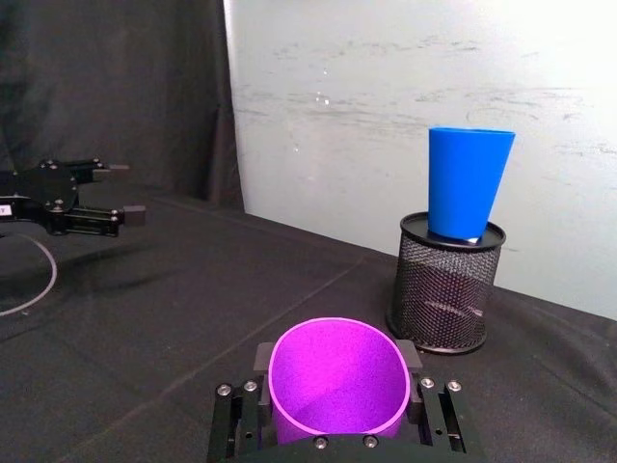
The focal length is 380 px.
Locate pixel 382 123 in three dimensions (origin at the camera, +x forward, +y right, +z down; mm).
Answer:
(757, 148, -216)

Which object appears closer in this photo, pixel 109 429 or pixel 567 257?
pixel 109 429

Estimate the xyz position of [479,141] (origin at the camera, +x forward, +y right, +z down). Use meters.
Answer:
(0.264, 0.120, -0.064)

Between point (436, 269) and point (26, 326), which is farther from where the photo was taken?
point (26, 326)

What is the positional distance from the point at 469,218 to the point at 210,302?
0.252m

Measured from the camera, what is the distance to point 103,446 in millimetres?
222

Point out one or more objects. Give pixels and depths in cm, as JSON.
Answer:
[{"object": "purple cup", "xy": [338, 379], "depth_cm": 16.9}]

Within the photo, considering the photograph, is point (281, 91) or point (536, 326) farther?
point (281, 91)

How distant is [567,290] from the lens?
623mm

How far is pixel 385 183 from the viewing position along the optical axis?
2.584 ft

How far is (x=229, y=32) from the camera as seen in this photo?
0.948m

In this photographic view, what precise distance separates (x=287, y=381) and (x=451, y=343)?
0.197 meters

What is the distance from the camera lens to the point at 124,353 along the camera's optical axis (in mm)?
301

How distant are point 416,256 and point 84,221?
11.04 inches

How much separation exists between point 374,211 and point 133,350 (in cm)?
60.6

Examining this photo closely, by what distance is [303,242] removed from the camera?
0.539 meters

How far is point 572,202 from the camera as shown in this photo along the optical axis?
585mm

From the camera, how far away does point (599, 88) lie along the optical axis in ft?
1.741
